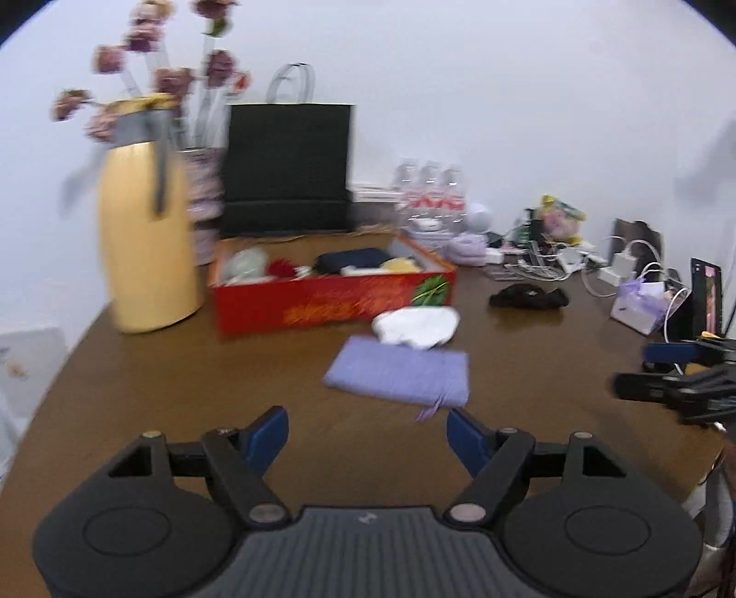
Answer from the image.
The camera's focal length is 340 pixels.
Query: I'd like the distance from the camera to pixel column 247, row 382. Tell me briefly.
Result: About 33.2 centimeters.
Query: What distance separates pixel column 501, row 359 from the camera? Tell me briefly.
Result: Its depth is about 40.6 centimeters.
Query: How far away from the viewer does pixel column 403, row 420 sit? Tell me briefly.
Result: Pixel column 403, row 420 sits about 30.3 centimeters away.
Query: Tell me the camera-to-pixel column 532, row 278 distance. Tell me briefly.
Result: Approximately 70.8 centimeters.
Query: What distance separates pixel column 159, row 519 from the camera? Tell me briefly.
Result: Depth: 5.1 centimeters.
